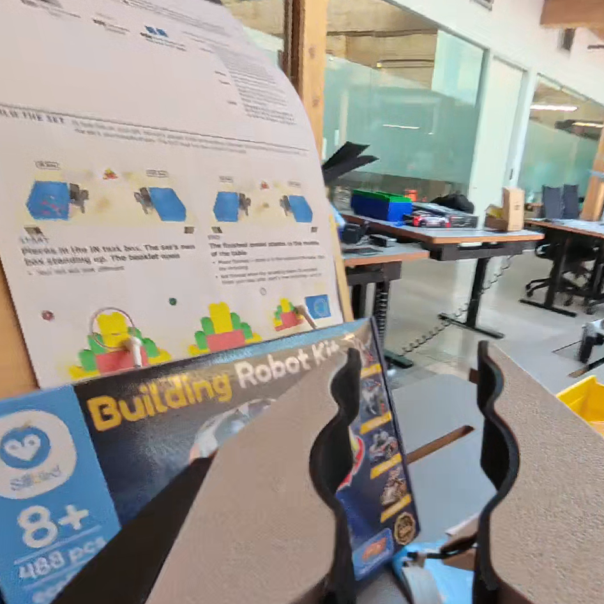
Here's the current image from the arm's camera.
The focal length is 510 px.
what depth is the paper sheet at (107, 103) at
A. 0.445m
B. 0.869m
A. 0.445m

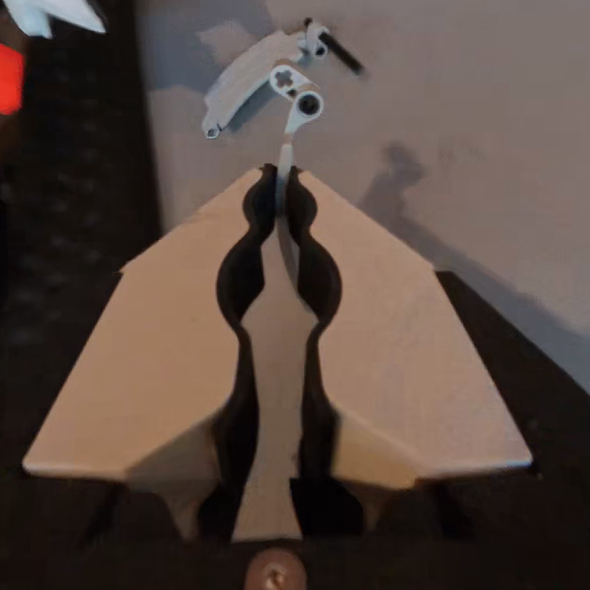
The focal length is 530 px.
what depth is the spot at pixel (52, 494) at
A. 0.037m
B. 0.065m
B. 0.065m

